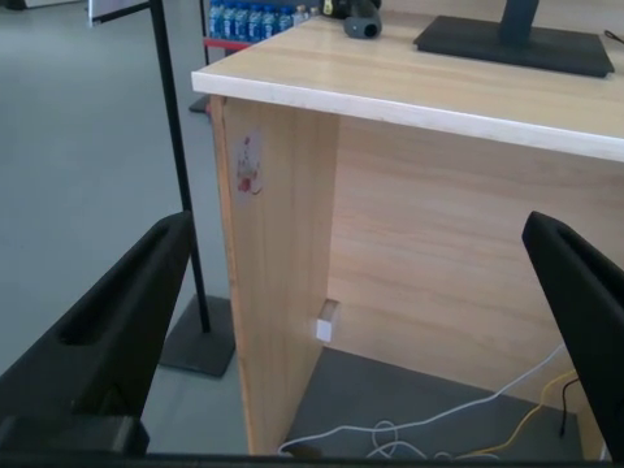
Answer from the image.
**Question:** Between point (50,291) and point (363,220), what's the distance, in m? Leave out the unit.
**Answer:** 1.174

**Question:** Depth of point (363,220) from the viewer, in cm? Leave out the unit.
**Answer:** 95.0

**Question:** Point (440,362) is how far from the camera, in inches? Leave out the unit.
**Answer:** 44.3

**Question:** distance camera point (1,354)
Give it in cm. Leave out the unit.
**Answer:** 130.3

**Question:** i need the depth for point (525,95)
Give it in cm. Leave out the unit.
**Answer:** 39.4

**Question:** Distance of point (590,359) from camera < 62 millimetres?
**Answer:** no

